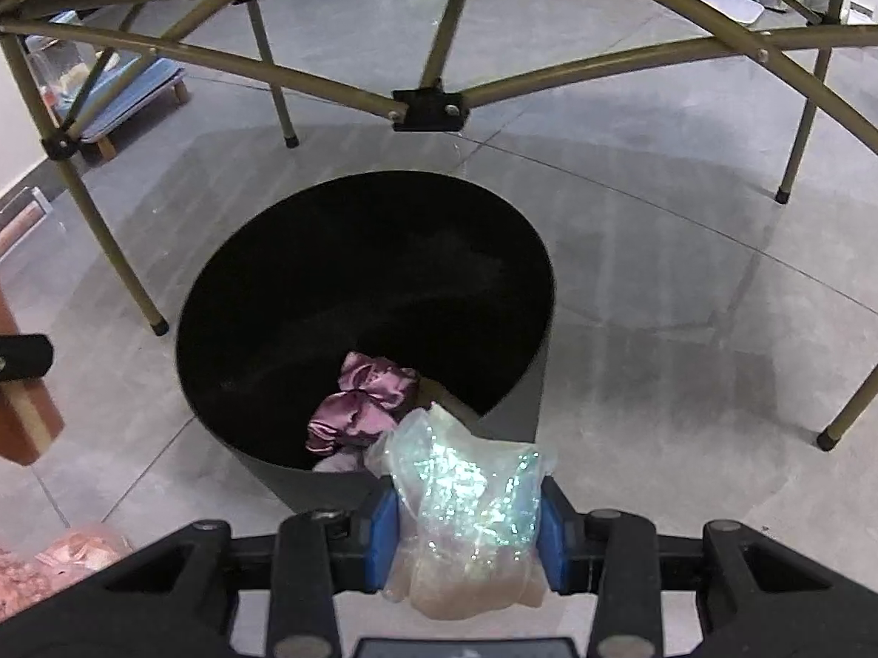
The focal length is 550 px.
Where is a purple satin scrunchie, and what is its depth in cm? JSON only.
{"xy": [366, 400], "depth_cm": 44.8}
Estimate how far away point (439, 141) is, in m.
0.862
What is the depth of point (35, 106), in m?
0.369
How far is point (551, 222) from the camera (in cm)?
72.7
